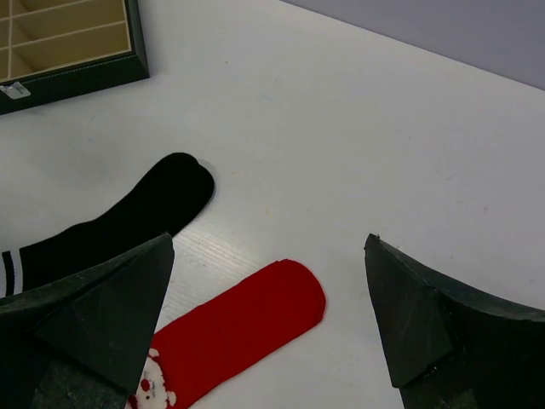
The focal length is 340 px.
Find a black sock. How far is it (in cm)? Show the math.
Position in the image: (128, 216)
Edge pixels: (6, 292), (208, 173)
Size in pixels = √((208 - 6)² + (292 - 173)²) = 234 px
True size ≈ 26.5 cm
Distance from the camera = focal length · true size / size in pixels = 340 · 26.5 / 234 = 38.5 cm
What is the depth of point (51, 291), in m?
0.09
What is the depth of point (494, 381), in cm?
6.1
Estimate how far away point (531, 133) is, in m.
0.43
